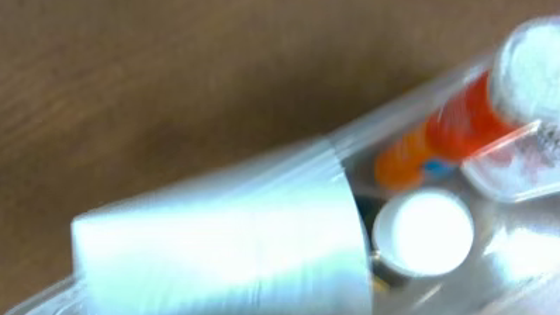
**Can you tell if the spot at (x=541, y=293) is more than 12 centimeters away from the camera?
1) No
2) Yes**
2)

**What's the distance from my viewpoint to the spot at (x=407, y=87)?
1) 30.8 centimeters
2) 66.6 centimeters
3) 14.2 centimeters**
1)

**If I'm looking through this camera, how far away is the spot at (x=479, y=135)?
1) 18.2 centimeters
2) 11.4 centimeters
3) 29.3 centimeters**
1)

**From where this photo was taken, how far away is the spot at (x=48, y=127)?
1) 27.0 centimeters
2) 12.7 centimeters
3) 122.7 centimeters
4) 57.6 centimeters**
1)

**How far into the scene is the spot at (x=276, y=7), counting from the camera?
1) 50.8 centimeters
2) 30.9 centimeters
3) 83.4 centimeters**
2)

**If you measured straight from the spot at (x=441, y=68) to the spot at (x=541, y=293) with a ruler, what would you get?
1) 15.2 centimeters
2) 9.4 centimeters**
1)

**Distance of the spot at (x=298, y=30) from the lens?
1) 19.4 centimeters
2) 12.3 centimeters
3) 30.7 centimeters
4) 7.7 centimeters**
3)

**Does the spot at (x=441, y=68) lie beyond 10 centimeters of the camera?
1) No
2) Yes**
2)

